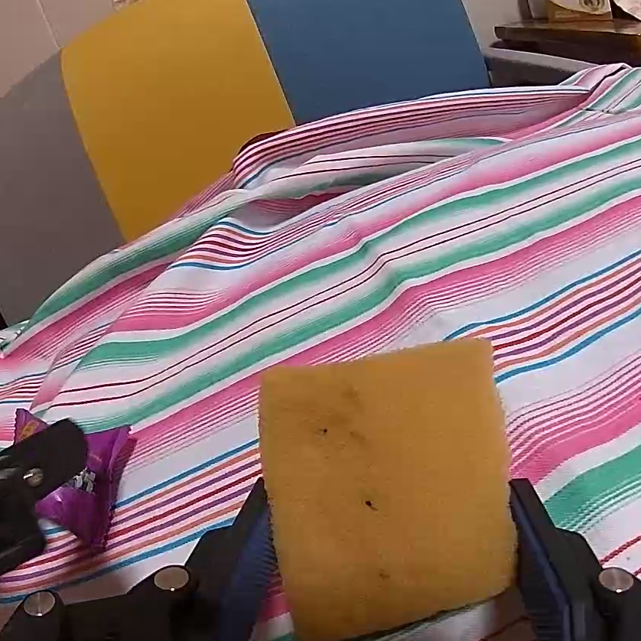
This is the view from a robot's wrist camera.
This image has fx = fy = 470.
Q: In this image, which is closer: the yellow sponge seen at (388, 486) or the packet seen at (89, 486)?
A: yellow sponge
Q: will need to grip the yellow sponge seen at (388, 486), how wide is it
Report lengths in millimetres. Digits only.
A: 55
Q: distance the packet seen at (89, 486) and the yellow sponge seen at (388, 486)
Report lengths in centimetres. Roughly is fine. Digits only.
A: 13
